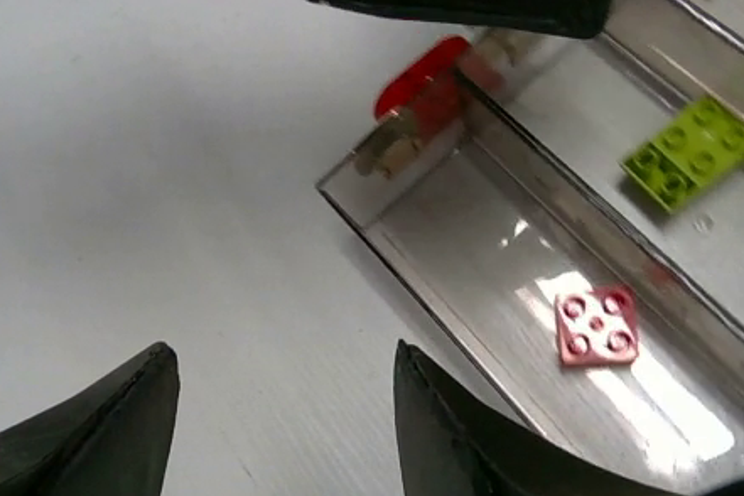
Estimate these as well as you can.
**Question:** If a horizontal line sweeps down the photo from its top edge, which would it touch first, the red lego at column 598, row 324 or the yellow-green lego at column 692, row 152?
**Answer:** the yellow-green lego

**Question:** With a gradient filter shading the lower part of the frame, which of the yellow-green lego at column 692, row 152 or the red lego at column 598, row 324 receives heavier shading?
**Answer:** the red lego

